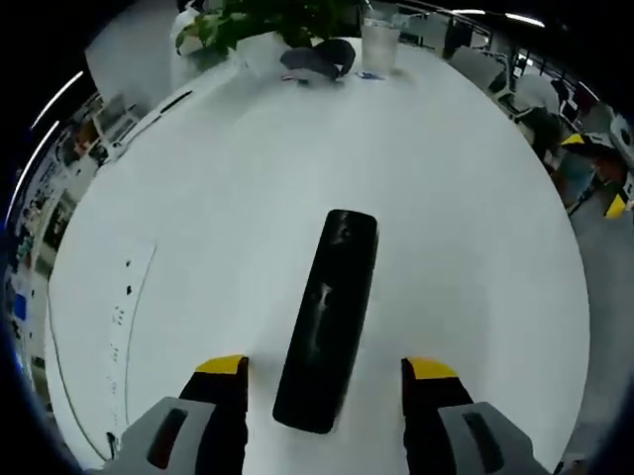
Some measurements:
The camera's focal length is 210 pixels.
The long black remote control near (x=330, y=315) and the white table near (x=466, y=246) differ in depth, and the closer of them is the long black remote control.
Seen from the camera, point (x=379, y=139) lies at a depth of 21.5 centimeters.
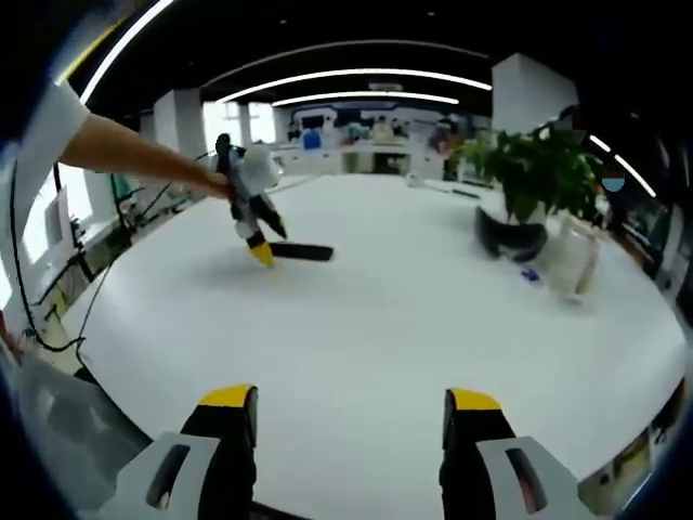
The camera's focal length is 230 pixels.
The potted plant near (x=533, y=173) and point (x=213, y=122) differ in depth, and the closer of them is the potted plant near (x=533, y=173).
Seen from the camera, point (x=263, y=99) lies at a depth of 372.8 centimeters.
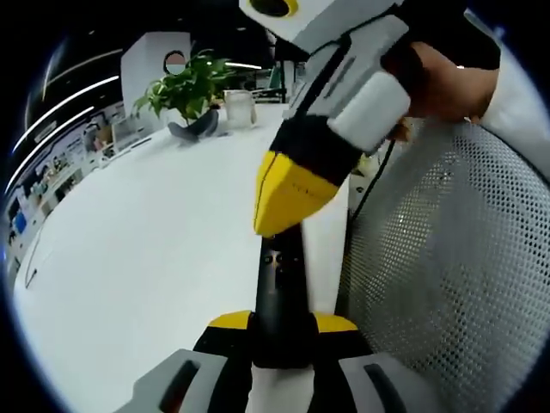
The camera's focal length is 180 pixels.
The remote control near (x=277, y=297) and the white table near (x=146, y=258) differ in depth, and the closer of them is the remote control.
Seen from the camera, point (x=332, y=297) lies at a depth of 13.4 centimeters.
